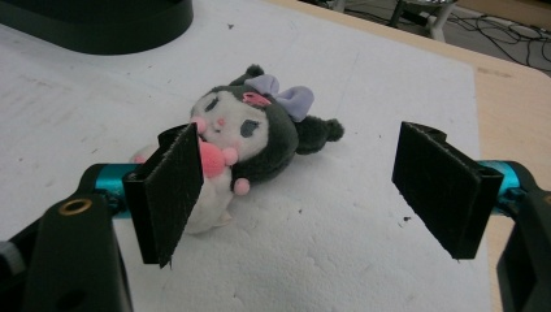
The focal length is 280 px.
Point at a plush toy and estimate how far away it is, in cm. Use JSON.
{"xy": [257, 128], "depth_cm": 16.5}
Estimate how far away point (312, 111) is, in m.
0.243
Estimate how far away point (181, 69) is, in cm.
26.1
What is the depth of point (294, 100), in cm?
18.7
